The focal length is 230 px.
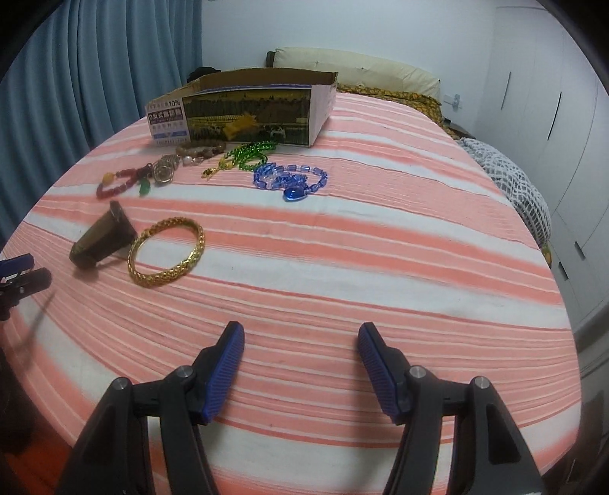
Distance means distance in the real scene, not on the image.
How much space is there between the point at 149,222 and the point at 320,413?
0.669 ft

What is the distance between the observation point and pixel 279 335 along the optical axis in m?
0.123

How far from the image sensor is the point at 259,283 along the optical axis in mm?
144

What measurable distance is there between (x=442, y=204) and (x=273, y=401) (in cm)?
23.9

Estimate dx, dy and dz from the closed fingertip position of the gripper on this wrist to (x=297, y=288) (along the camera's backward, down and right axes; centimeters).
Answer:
(-1.4, -2.1, -0.2)

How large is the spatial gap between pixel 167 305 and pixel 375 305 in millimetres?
130

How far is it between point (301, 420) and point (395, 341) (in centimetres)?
6.8

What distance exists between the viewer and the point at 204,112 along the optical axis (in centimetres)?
25.6

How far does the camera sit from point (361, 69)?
1562 mm

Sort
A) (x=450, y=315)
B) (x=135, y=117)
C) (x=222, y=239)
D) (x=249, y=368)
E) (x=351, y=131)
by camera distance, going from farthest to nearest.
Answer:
(x=135, y=117)
(x=351, y=131)
(x=222, y=239)
(x=450, y=315)
(x=249, y=368)

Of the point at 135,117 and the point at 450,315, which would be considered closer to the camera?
the point at 450,315

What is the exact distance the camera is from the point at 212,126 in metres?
0.274

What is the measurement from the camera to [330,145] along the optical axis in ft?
0.944

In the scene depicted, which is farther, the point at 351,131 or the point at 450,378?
the point at 351,131

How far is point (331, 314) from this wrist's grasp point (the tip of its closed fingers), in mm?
19

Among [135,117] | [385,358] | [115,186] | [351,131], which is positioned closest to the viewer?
[385,358]

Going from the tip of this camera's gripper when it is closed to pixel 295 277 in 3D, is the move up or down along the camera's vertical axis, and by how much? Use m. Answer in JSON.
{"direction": "up", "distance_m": 0.027}

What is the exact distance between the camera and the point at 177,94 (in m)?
0.319

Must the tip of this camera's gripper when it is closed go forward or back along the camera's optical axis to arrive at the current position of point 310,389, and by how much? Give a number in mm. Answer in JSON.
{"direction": "back", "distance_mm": 25}

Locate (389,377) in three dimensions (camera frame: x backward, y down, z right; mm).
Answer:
(-75, 42, 33)

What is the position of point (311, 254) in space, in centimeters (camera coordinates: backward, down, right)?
(-16.1, -0.6, 0.8)

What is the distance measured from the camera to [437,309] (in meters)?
0.133

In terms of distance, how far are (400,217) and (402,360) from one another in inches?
5.62

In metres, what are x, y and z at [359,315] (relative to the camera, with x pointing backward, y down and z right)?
(-0.132, 0.031, 0.035)

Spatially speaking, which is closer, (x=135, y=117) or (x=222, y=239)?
(x=222, y=239)

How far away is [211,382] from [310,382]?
0.176ft

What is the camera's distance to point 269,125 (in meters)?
0.264
